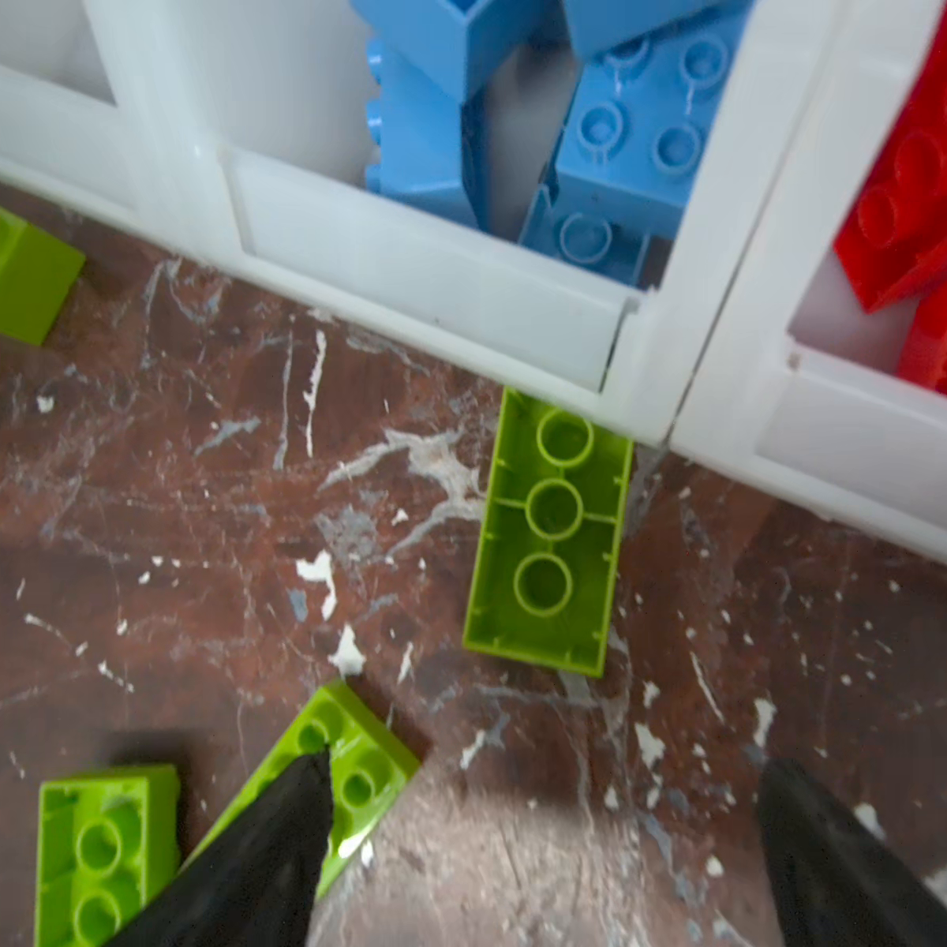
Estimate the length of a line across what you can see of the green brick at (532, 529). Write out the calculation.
Actual size: about 3.1 cm
Opposite edges: (484, 521), (618, 543)
Size in the image = sqrt((618 - 484)^2 + (543 - 521)^2) = 136 px
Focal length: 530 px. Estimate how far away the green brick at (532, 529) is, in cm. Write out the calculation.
Depth = focal length * actual size / size in the image = 530 * 3.1 / 136 = 12.1 cm
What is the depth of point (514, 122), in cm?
15.4
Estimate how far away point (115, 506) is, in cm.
16.2
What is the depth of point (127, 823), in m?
0.14
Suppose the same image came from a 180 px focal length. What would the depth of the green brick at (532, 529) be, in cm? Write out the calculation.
Depth = focal length * actual size / size in the image = 180 * 3.1 / 136 = 4.1 cm
